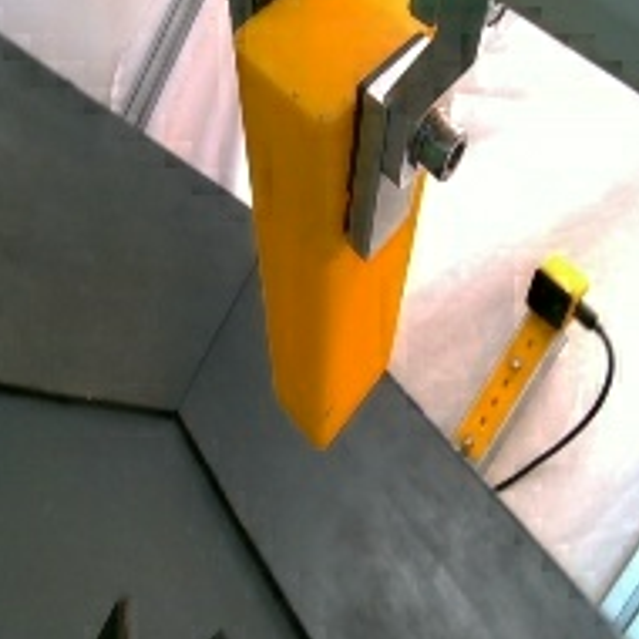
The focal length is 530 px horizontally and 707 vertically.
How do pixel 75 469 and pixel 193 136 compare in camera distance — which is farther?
pixel 193 136

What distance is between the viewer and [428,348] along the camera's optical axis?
0.652 meters

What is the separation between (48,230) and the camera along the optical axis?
0.421 meters

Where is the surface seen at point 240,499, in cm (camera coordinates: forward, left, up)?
(48.9, 7.3, -12.4)

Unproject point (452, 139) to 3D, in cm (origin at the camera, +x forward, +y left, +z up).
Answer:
(10.8, -2.7, 2.8)

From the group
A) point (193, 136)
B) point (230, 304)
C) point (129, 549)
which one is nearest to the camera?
point (129, 549)

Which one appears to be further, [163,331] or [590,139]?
[590,139]

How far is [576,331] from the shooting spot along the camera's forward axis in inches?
23.61

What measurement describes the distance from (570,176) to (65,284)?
547 mm

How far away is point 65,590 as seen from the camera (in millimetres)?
313

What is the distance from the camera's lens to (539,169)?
0.637 metres

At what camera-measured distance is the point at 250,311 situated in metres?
0.607

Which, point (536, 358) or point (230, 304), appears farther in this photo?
point (230, 304)

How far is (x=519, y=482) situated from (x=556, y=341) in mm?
124

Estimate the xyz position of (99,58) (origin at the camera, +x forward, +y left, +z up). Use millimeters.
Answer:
(968, 424, 377)

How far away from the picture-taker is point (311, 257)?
145mm

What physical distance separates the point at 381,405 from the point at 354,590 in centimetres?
14.8

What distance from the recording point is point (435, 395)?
640 mm

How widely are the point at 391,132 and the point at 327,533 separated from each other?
40.5 cm

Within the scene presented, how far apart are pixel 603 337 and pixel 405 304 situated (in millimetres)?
226

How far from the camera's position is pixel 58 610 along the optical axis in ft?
0.988

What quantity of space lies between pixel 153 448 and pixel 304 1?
411mm

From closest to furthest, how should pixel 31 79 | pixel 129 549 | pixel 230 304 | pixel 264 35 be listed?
pixel 264 35, pixel 129 549, pixel 31 79, pixel 230 304
